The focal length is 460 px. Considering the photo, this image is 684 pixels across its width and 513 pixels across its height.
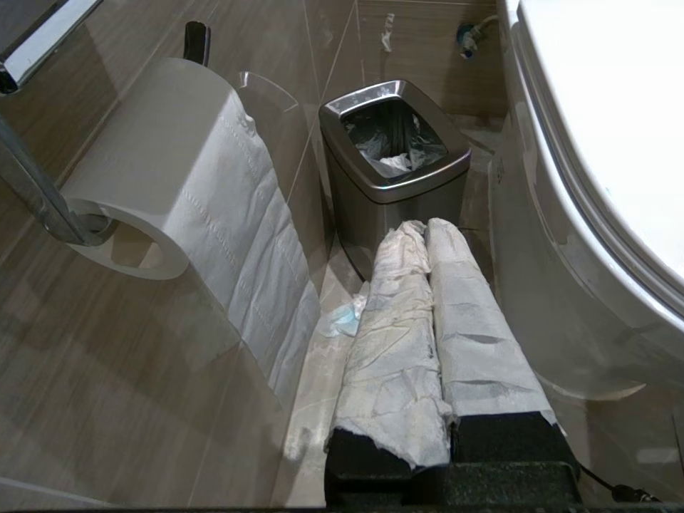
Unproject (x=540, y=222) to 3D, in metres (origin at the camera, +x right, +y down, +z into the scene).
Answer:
(0.218, -0.037, 0.489)

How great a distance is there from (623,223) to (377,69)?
0.842m

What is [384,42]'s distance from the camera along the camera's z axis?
1.024 metres

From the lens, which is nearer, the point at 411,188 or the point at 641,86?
the point at 641,86

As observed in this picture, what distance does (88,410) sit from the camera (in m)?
0.312

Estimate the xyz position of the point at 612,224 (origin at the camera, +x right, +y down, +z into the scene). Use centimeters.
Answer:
(23.5, -2.8, 38.2)

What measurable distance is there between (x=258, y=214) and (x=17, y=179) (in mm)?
128

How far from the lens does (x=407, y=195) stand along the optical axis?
65.6 cm

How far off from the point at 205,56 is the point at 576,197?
339 mm

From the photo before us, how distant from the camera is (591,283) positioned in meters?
0.415

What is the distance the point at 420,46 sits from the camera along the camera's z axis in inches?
39.67

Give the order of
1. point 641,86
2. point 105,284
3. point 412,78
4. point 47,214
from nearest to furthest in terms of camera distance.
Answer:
1. point 47,214
2. point 105,284
3. point 641,86
4. point 412,78

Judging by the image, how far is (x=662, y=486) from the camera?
1.876 ft

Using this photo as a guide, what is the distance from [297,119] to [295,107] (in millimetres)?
17

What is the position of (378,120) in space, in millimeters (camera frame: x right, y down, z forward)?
(64, -233, 790)

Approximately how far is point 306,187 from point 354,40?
17.11 inches

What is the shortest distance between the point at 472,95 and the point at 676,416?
793 millimetres

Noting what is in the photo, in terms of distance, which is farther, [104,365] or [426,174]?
[426,174]

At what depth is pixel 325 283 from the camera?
2.913 ft

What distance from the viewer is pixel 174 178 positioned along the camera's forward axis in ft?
0.756

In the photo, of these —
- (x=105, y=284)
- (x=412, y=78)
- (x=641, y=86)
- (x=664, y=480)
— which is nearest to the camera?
(x=105, y=284)

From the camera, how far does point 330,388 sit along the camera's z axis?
29.75 inches

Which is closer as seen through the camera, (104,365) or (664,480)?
(104,365)
